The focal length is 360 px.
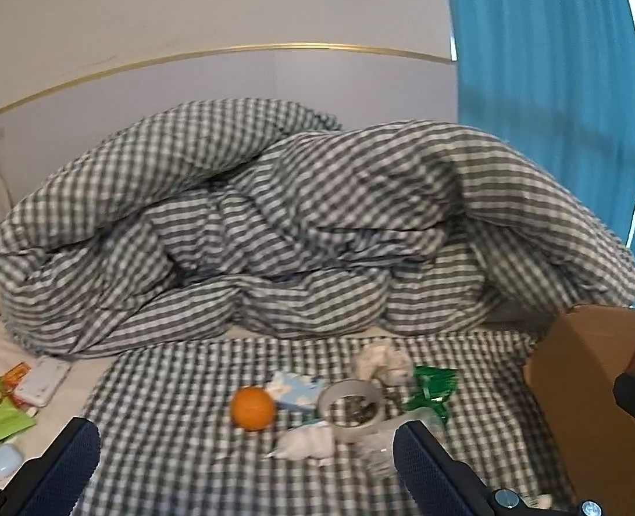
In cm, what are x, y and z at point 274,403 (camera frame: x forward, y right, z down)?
(43.6, -5.2, 18.8)

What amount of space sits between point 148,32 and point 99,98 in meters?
0.329

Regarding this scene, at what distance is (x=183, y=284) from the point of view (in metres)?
0.622

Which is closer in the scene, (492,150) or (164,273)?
(492,150)

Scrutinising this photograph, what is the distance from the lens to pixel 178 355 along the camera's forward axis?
0.515 m

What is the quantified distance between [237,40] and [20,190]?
3.780ft

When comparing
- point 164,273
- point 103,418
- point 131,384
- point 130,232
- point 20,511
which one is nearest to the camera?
point 20,511

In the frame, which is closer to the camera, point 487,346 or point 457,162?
point 457,162

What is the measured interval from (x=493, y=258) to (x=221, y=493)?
511mm

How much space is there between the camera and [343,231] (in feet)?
1.763

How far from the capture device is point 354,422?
1.392 ft

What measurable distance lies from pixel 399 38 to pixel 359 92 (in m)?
0.303

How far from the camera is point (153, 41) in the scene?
109.0 centimetres

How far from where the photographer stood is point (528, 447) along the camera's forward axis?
0.367 meters

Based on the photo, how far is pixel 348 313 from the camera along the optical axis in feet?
1.863

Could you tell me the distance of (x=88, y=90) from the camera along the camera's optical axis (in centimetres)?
111.4

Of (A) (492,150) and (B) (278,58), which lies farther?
(B) (278,58)

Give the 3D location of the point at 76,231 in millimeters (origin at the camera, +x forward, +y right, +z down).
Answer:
(418, -328, -50)

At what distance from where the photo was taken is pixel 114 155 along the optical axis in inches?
16.91

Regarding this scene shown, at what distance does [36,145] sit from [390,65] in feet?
4.855

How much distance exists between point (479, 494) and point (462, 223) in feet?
1.900

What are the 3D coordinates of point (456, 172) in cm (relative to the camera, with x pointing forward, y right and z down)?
(49.0, 20.6, -13.0)

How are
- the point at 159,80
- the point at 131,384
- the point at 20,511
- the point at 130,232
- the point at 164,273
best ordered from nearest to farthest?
the point at 20,511 < the point at 131,384 < the point at 130,232 < the point at 164,273 < the point at 159,80
